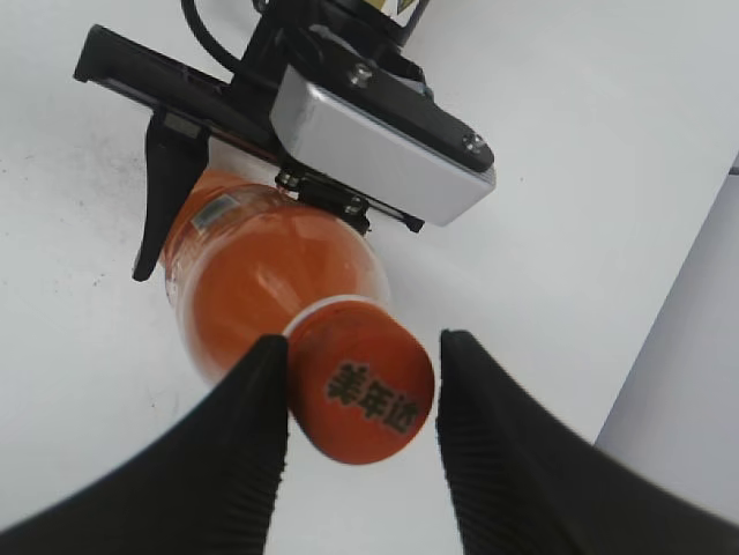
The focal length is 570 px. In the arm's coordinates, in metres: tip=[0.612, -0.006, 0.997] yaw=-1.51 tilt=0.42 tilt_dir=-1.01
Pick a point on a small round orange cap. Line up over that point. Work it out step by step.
Small round orange cap: pixel (359, 393)
Spot straight below the gripper: (366, 375)
Offset right in the image ≈ -0.008 m
Offset up in the image ≈ 0.004 m
Image right, in the arm's axes = (cos(yaw), sin(yaw)) = (cos(-1.51), sin(-1.51)) = (0.061, -0.998)
Image up, in the arm's axes = (-sin(yaw), cos(yaw)) = (0.998, 0.061)
Move = offset right × image right + offset up × image up = -0.008 × (0.061, -0.998) + 0.004 × (0.998, 0.061) = (0.004, 0.008) m
New position = tip + move = (0.612, -0.006) + (0.004, 0.008) = (0.616, 0.002) m
Length of the move = √(0.004² + 0.008²) = 0.009 m
Already lined up (within 0.02 m)? 0.009 < 0.02, so yes
